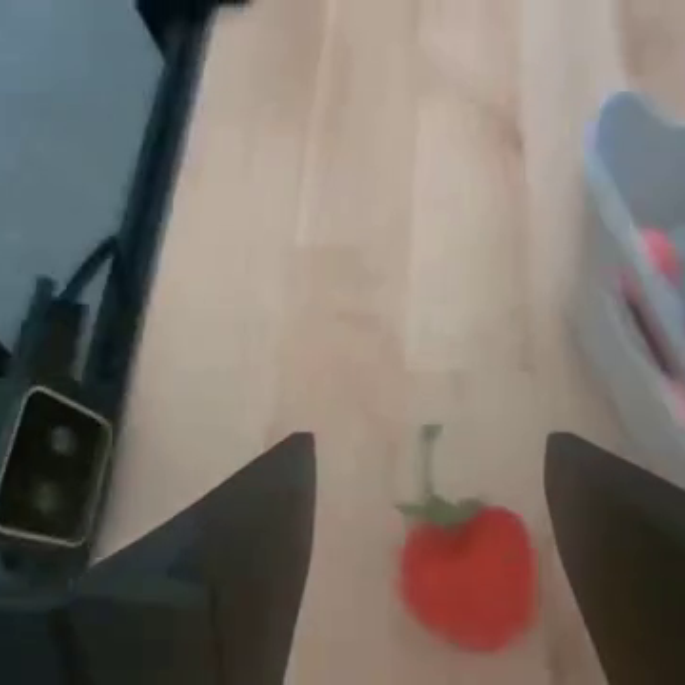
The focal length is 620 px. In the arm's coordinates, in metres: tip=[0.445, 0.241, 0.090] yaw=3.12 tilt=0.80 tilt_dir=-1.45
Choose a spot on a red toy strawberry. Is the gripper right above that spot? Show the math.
Red toy strawberry: at (469, 558)
Where the gripper would land: (456, 516)
Error right in the image ≈ 0.003 m
Error up in the image ≈ -0.012 m
Image right, in the arm's axes = (cos(yaw), sin(yaw)) = (cos(3.12), sin(3.12)) = (-1.000, 0.022)
Image up, in the arm's axes = (-sin(yaw), cos(yaw)) = (-0.022, -1.000)
Move = error right · image right + error up · image up = 0.003 · (-1.000, 0.022) + (-0.012) · (-0.022, -1.000) = (-0.003, 0.012) m
New position = tip + move = (0.445, 0.241) + (-0.003, 0.012) = (0.442, 0.253) m
Distance to move = √((-0.003)² + 0.012²) = 0.012 m
Lined up (within 0.02 m)? 0.012 < 0.02, so yes
